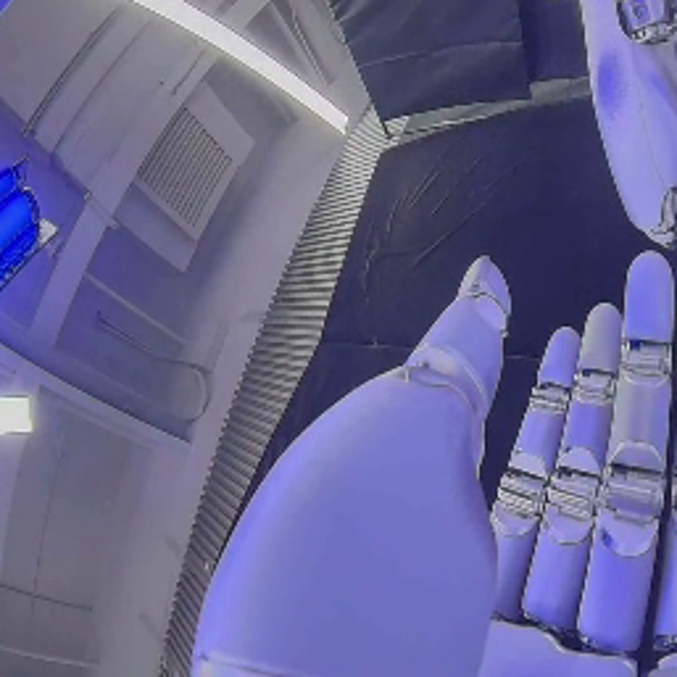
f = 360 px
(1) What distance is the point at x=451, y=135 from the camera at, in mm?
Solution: Maybe 1181 millimetres.
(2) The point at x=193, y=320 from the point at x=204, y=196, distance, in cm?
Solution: About 52 centimetres.
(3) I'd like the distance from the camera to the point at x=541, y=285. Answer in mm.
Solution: Somewhere near 711 millimetres.
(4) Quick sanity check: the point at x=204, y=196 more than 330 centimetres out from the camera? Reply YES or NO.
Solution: NO.
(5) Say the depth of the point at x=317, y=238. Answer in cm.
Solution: Looks like 161 centimetres.
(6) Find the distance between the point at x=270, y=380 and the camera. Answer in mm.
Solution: It's about 1446 millimetres away.
